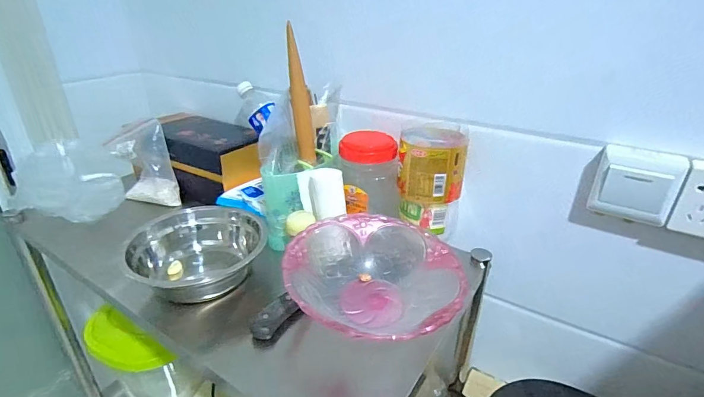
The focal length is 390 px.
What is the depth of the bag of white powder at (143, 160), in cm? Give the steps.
Endpoints: (142, 120), (167, 206)
Real size ≈ 17.7 cm
Size in the image = √((167 - 142)² + (206 - 120)²) = 90 px
Distance from the camera = focal length × real size / size in the image = 390 × 17.7 / 90 = 76.7 cm
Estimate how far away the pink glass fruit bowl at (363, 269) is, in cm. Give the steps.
Endpoints: (282, 274), (467, 282)
Real size ≈ 24.7 cm
Size in the image = √((467 - 282)² + (282 - 274)²) = 185 px
Distance from the camera = focal length × real size / size in the image = 390 × 24.7 / 185 = 52.1 cm
